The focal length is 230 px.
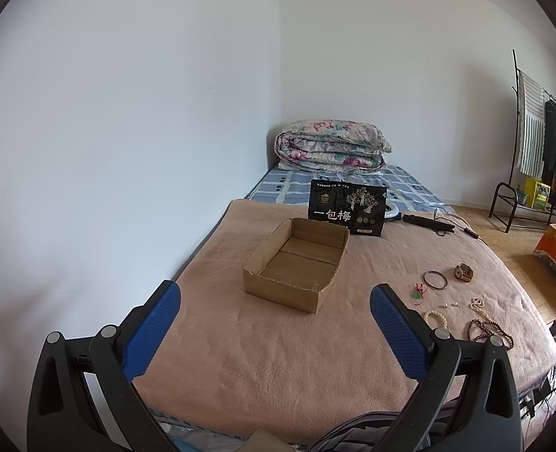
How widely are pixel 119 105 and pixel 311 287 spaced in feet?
1.649

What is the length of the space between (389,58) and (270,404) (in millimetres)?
2138

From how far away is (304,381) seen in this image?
0.930ft

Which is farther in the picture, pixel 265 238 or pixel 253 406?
pixel 265 238

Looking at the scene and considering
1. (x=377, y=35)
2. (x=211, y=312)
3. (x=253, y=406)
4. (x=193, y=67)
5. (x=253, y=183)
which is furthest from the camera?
(x=377, y=35)

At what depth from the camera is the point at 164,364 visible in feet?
0.956

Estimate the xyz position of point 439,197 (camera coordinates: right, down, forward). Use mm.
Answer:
(1538, -258, 1765)

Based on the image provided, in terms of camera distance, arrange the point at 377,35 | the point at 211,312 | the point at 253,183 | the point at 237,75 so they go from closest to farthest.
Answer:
the point at 211,312 → the point at 237,75 → the point at 253,183 → the point at 377,35

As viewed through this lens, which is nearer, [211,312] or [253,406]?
[253,406]

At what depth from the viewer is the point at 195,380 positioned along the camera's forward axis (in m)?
0.275

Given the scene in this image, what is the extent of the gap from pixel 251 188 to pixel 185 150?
0.612 meters

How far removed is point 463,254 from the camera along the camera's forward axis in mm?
534

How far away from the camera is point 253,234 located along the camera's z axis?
26.32 inches

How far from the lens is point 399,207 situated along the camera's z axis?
89.1 centimetres

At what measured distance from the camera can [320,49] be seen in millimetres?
1399

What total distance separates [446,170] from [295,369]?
2147 mm

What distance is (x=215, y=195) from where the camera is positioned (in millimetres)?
716

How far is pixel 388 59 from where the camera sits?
132.5 cm

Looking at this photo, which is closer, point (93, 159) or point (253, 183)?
point (93, 159)

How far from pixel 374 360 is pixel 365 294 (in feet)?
0.534

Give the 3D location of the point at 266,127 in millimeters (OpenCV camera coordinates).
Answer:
(-66, -593, 1286)

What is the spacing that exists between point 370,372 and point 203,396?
25.6 cm

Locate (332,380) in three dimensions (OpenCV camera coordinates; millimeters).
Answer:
(84, 234, 281)
